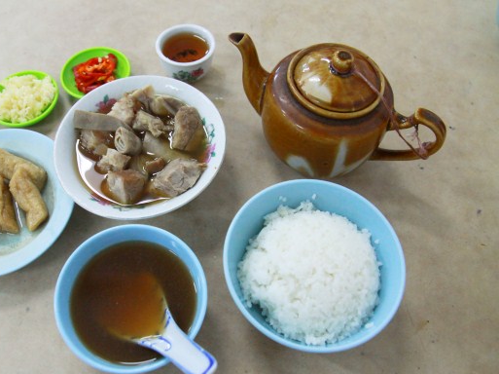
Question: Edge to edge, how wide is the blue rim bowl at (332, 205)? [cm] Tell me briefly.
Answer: It's about 13.5 centimetres across.

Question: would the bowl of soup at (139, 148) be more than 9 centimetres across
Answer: Yes

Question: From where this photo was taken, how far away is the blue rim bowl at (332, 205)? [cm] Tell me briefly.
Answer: 37.8 centimetres, roughly.

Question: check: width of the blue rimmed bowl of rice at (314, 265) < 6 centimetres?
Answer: No

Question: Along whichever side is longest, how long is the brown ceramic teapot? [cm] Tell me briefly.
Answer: It measures roughly 15.7 centimetres.

